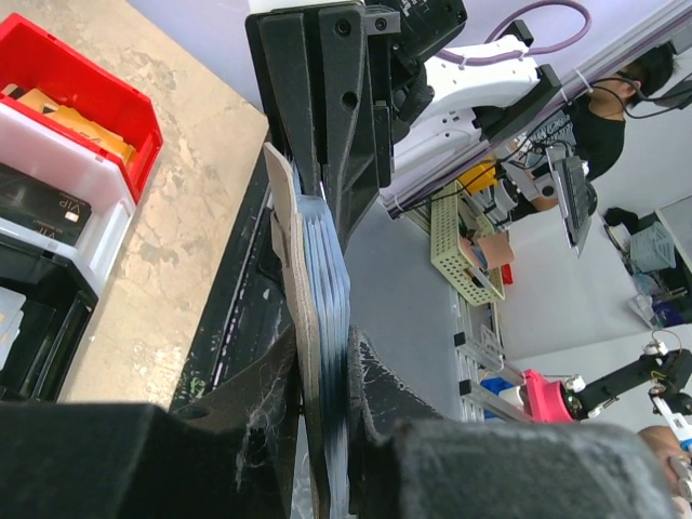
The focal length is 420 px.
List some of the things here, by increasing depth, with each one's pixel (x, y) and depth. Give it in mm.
1. black plastic bin: [57, 309], 384 mm
2. white plastic bin: [27, 146], 393 mm
3. black box: [27, 201], 404 mm
4. red plastic bin: [30, 57], 443 mm
5. light green plastic basket: [448, 257], 966 mm
6. white plastic basket: [652, 249], 2674 mm

